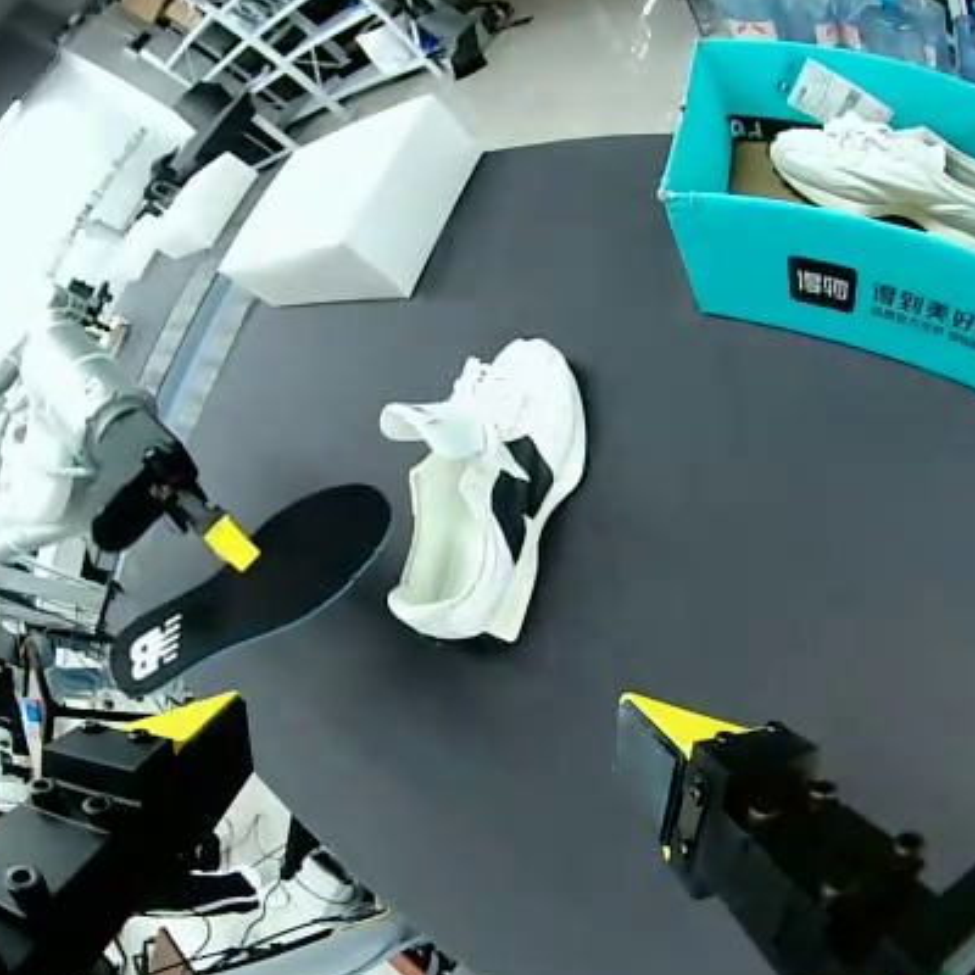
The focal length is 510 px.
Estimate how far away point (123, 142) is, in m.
2.63
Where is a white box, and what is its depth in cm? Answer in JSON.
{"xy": [344, 223], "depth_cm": 55.4}
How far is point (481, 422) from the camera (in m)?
0.41
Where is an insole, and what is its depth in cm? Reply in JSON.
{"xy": [318, 544], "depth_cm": 38.3}
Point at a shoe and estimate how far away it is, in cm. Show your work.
Pixel: (508, 435)
Opposite edges: (482, 361), (482, 634)
Span in pixels = 634 - 361 = 273 px
Actual span ≈ 24.0 cm
Depth = focal length * actual span / span in pixels = 510 * 24.0 / 273 = 44.8 cm
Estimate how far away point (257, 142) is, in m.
2.78
